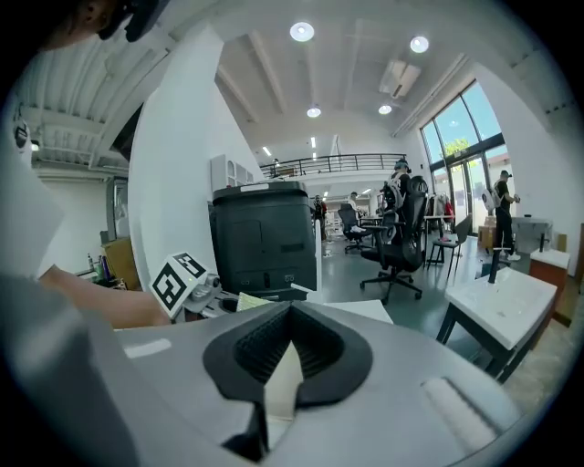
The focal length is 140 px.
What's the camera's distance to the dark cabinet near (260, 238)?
64 cm
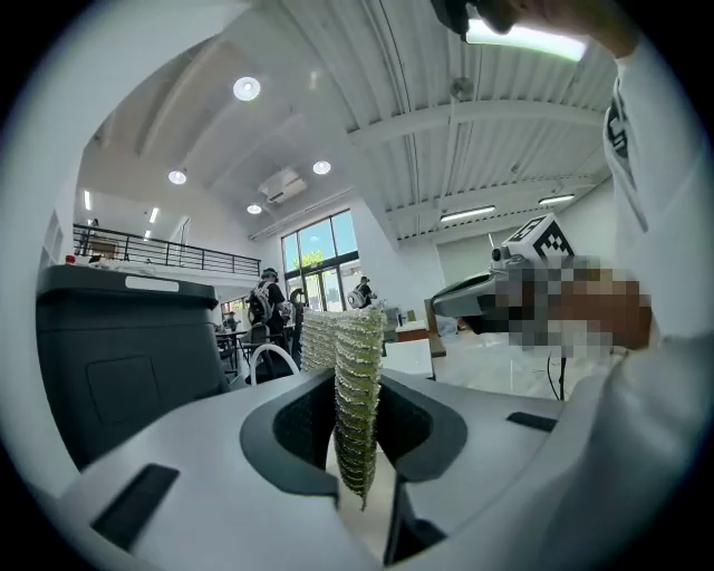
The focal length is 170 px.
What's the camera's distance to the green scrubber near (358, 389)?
8 cm
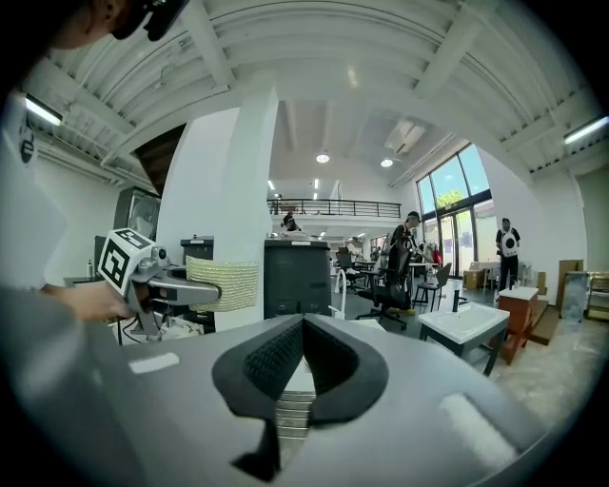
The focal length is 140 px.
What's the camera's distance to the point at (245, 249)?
67 cm
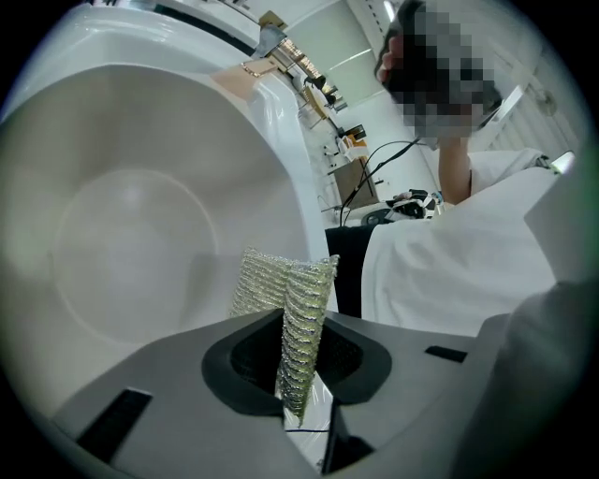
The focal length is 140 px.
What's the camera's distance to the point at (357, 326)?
7 cm
